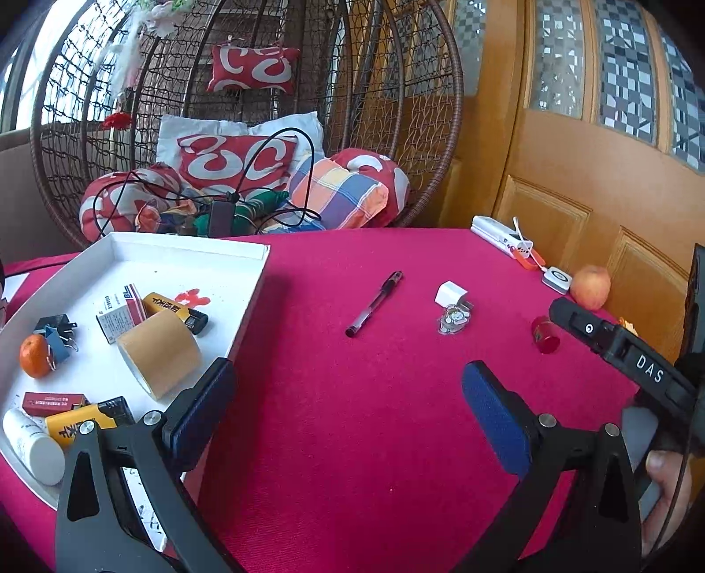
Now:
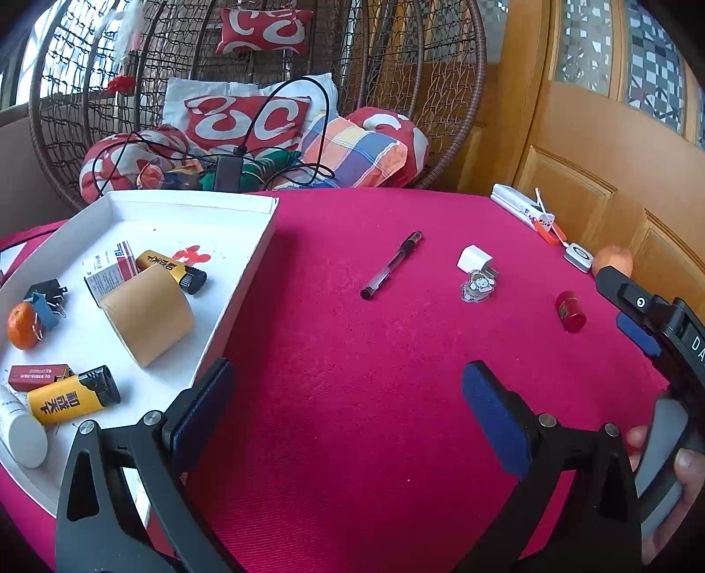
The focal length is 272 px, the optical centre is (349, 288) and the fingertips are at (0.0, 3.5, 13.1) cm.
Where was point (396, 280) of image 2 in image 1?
[378, 318]
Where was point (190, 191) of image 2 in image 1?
[187, 237]
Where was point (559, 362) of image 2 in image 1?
[533, 381]
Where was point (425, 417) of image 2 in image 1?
[404, 436]
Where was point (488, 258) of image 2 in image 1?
[463, 292]
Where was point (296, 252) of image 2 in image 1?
[288, 296]
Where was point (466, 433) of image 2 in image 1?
[442, 449]
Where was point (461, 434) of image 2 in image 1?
[437, 449]
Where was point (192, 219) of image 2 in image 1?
[190, 263]
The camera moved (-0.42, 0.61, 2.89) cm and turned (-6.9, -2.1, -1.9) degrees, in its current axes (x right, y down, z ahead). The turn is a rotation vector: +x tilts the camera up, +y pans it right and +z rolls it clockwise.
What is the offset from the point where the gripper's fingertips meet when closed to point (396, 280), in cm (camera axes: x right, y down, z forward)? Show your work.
Same point in image 1: (378, 318)
Lens distortion: small
With the camera's turn undone = (378, 318) rotated by (6.9, 2.1, 1.9) degrees = (387, 286)
Disparity in x = 387 - 396 = -9 px, too small to triangulate
Depth ≈ 24.5 cm
Right of the camera ≈ 4.4 cm
Down from the camera ≈ -0.7 cm
From the fingertips = (right, down, depth) - fingertips = (4.4, -0.7, 24.5) - (0.0, 3.5, 13.1) = (4.4, -4.2, 11.4) cm
Between the fingers? no
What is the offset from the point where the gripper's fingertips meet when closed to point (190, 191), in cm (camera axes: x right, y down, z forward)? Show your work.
Same point in image 1: (187, 237)
Lens distortion: too large to triangulate
Depth ≈ 24.7 cm
Right of the camera ≈ -17.4 cm
Down from the camera ≈ -10.6 cm
From the fingertips = (right, down, depth) - fingertips = (-17.4, -10.6, 24.7) - (0.0, 3.5, 13.1) = (-17.4, -14.1, 11.6) cm
Between the fingers? no
